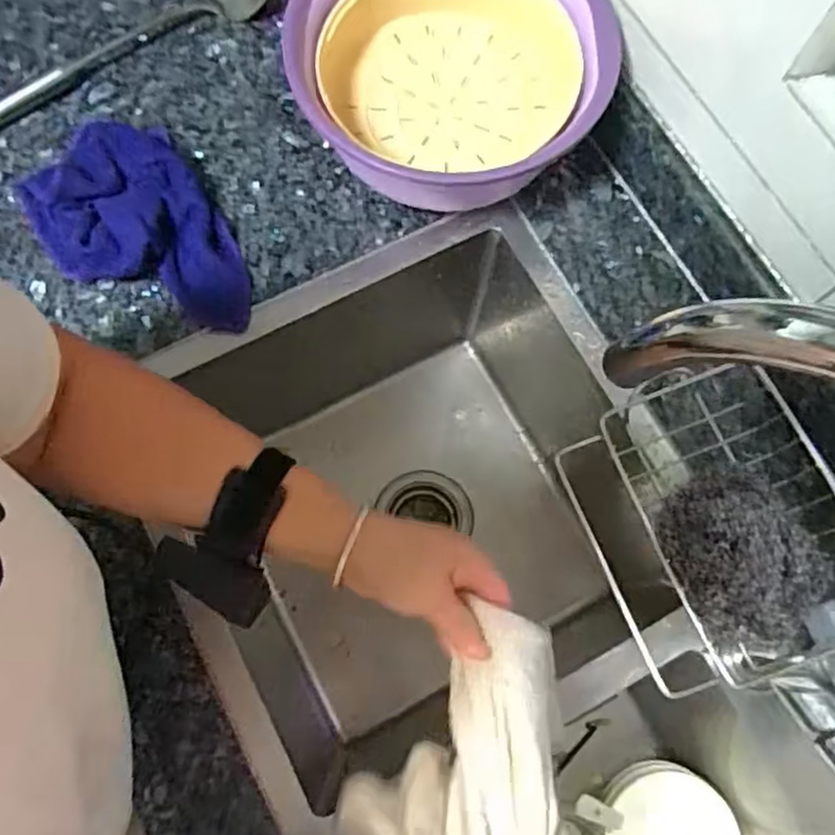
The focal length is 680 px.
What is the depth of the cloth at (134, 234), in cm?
58.6
